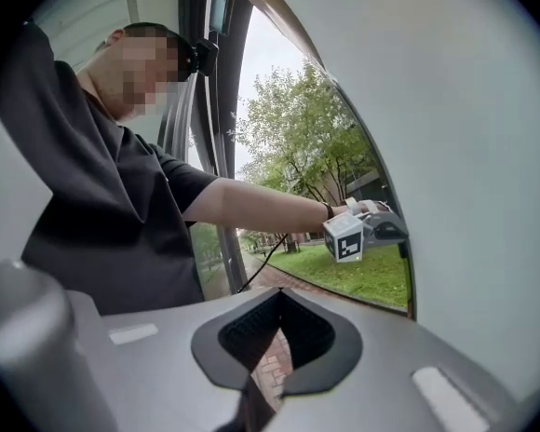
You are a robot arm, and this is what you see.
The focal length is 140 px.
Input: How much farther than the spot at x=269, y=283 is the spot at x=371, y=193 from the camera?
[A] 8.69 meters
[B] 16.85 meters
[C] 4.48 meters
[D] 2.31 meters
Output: D
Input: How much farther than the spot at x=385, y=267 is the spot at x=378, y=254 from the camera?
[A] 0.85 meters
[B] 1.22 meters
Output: A
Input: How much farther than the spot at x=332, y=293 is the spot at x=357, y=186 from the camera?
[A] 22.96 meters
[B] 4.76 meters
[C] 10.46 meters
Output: B
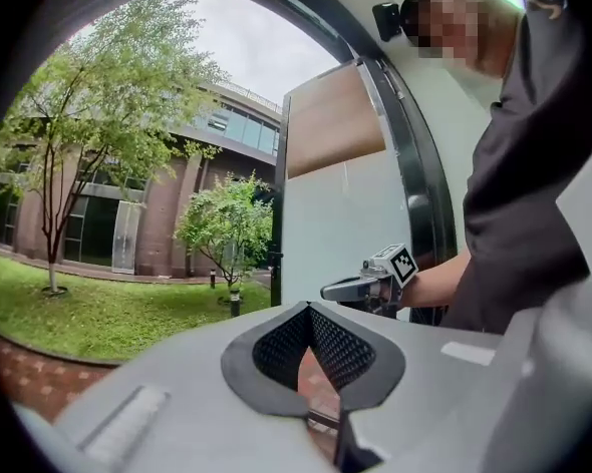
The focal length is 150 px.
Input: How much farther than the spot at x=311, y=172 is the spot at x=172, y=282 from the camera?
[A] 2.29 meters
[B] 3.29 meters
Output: B
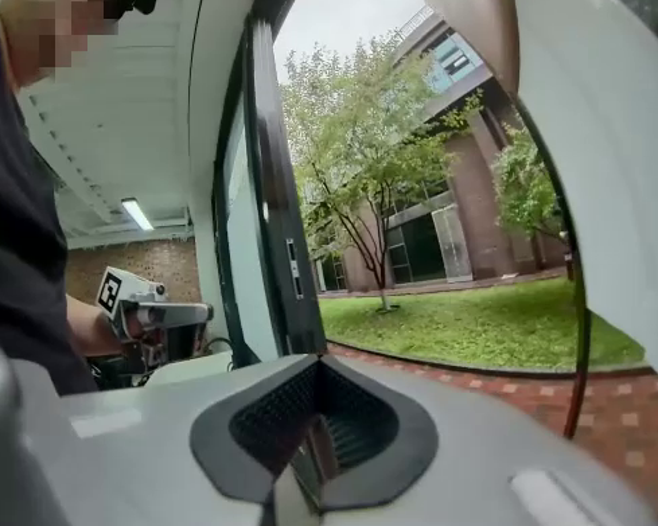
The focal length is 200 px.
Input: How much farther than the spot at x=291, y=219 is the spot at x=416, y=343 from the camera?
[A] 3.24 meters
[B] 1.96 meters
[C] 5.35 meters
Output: B
